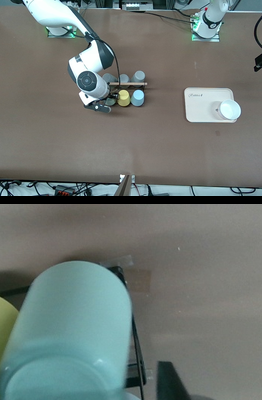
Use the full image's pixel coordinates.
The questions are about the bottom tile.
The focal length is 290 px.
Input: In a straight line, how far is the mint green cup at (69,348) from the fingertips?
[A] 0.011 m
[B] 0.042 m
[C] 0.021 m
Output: [B] 0.042 m
